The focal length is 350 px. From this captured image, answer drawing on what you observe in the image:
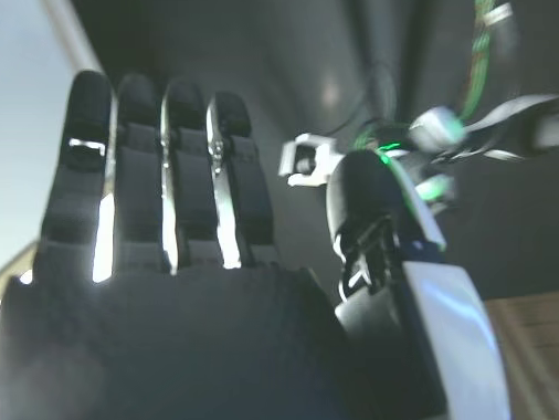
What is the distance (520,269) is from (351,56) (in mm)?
742

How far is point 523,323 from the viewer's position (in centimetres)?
225.5

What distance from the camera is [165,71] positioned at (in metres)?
0.788

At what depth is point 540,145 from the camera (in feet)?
1.715

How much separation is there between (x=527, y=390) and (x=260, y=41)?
6.874 feet

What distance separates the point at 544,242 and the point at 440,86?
0.524m

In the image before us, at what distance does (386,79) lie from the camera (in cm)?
78.1

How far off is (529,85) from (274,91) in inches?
21.48

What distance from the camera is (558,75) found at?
0.749 m

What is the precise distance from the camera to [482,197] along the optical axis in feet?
2.949

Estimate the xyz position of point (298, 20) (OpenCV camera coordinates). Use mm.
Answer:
(39, -387, 732)

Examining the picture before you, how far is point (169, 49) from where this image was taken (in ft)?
2.507

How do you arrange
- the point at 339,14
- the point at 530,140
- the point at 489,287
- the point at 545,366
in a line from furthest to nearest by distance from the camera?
1. the point at 545,366
2. the point at 489,287
3. the point at 339,14
4. the point at 530,140

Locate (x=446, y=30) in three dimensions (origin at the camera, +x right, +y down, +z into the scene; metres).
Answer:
(0.341, -0.366, 0.733)

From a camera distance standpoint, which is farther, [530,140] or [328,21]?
[328,21]

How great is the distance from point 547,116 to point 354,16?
0.409m

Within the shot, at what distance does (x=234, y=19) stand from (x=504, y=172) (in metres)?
0.719

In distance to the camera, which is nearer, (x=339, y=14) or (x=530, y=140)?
(x=530, y=140)

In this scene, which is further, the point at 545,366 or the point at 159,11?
the point at 545,366

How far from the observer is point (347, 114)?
826 millimetres

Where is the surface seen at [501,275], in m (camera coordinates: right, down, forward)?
(0.623, 0.185, 0.993)

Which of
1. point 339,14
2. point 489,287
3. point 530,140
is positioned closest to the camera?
point 530,140

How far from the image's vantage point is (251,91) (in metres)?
0.805
